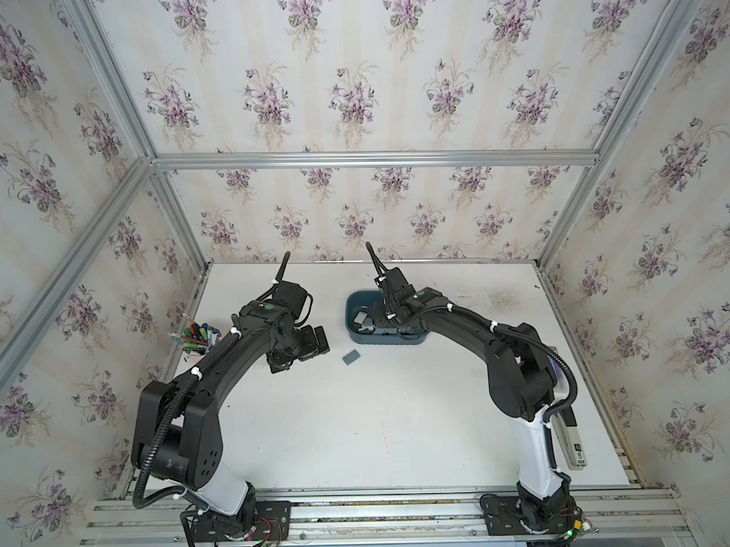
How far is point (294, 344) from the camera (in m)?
0.73
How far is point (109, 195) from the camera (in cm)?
81.3
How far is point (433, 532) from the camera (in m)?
0.73
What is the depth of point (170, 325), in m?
1.08
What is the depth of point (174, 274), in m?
1.10
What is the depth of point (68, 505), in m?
0.69
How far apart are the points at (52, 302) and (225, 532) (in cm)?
51.5
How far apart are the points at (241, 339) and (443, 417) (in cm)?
56.1
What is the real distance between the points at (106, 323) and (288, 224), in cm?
56.0
